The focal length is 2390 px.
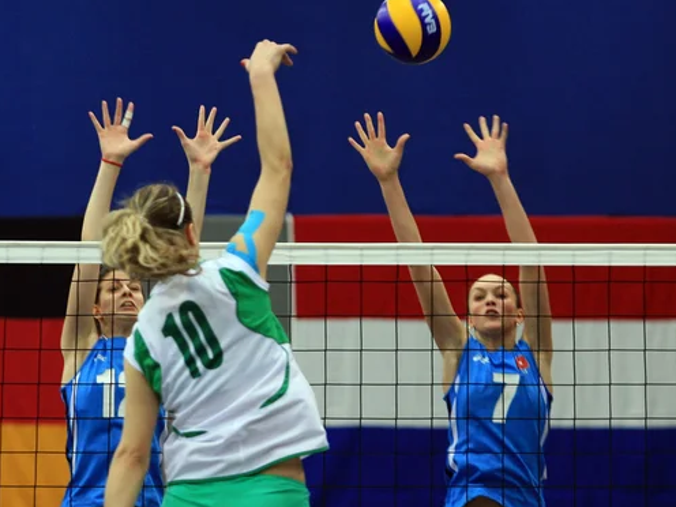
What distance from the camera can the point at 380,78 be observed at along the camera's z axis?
1290cm

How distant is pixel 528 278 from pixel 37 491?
413cm

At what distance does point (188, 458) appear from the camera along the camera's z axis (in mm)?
5462

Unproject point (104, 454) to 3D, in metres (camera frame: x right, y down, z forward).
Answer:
(-0.87, 0.75, 8.93)

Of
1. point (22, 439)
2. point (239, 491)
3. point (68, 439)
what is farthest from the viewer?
point (22, 439)

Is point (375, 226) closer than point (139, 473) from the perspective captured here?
No

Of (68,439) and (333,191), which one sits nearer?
(68,439)

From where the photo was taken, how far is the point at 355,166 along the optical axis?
12.8 meters

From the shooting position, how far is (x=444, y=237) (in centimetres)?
1291

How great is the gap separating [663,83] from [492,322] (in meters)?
4.28

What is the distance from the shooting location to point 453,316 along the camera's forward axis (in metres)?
9.25

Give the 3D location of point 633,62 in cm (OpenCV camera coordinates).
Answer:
(161, -104, 1301)

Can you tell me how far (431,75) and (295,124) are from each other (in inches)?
30.8

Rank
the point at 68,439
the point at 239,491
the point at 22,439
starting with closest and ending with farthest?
the point at 239,491 < the point at 68,439 < the point at 22,439

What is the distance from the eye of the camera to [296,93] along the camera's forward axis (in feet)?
42.2

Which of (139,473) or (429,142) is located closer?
(139,473)

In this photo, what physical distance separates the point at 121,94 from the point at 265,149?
696cm

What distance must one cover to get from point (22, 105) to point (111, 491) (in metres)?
7.46

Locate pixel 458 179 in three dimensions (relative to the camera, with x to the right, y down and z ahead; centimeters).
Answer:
(65, -40, 1290)

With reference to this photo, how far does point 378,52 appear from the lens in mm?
12920

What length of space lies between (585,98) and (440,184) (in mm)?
916

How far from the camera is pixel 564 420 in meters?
12.7

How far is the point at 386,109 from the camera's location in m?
12.9
